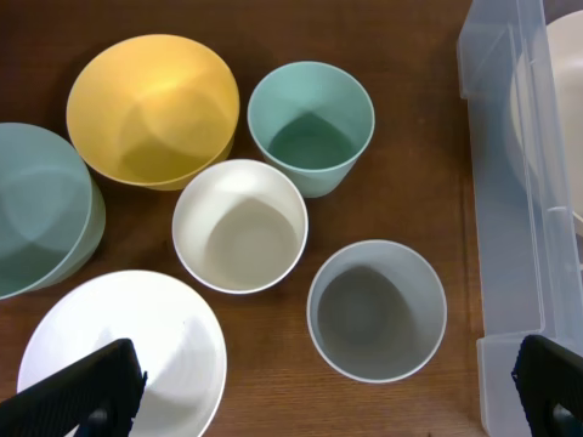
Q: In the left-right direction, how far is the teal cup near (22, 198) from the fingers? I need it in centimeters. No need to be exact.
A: Left 24 centimeters
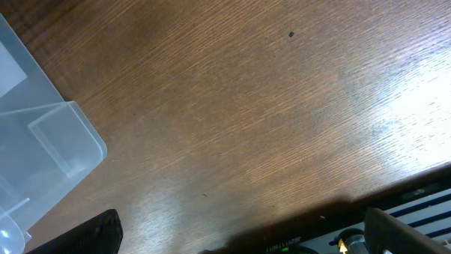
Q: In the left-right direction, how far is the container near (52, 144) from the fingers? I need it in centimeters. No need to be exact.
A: Left 22 centimeters
